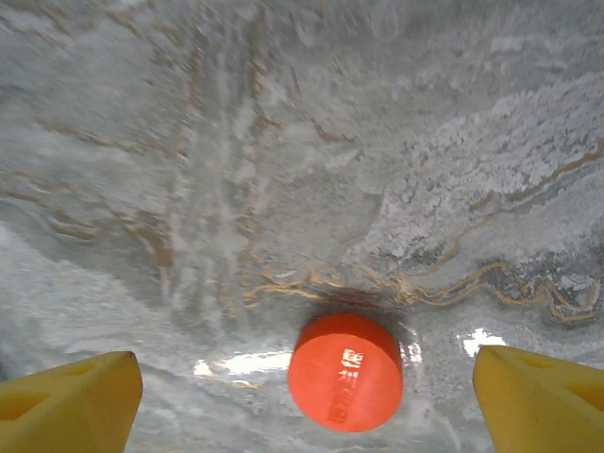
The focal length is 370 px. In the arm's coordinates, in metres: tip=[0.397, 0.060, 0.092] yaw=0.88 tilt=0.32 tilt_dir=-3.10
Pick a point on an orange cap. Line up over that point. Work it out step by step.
Orange cap: pixel (344, 375)
Where the gripper would land: (342, 271)
Offset right in the picture ≈ 0.003 m
Offset up in the picture ≈ -0.041 m
Picture right, in the arm's axes = (cos(yaw), sin(yaw)) = (cos(0.88), sin(0.88)) = (0.637, 0.771)
Picture up, in the arm's axes = (-sin(yaw), cos(yaw)) = (-0.771, 0.637)
Move = offset right · picture right + offset up · picture up = 0.003 · (0.637, 0.771) + (-0.041) · (-0.771, 0.637) = (0.034, -0.024) m
Goal = tip + move = (0.397, 0.060) + (0.034, -0.024) = (0.431, 0.036) m
Distance to move = √(0.034² + (-0.024)²) = 0.042 m
Lined up to begin with (within 0.02 m)? 0.042 ≥ 0.02, so no
